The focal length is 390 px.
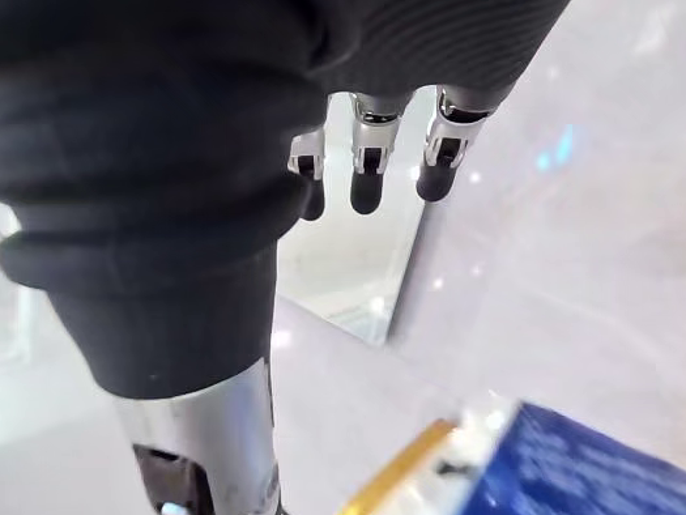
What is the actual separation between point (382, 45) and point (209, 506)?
88 millimetres

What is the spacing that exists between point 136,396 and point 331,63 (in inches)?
2.37

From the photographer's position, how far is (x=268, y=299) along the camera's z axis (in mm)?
66

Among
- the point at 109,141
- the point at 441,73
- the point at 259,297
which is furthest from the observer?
the point at 441,73

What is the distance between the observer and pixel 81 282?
4.8 centimetres

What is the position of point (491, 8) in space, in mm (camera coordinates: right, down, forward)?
(25, -42, 71)

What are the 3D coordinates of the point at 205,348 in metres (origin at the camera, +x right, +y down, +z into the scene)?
(-0.021, 0.014, 0.059)

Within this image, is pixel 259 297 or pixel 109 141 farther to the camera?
pixel 259 297

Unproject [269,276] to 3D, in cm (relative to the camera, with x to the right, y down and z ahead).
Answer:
(-1.2, 0.3, 6.5)

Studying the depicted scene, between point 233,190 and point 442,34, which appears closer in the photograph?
point 233,190

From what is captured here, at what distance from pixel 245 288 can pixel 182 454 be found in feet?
0.103

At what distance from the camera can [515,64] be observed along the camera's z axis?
0.087 meters

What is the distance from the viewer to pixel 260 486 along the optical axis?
7.1cm

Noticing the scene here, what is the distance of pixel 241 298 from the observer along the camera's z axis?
0.197ft

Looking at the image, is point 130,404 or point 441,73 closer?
point 130,404

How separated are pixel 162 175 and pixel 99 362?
3.2cm

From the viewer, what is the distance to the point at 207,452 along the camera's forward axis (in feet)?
0.211

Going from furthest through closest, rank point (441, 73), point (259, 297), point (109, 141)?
point (441, 73)
point (259, 297)
point (109, 141)

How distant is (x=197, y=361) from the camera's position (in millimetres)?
60

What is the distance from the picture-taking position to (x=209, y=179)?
0.164 feet

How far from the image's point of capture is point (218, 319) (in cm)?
5.9

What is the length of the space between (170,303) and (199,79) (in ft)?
0.095
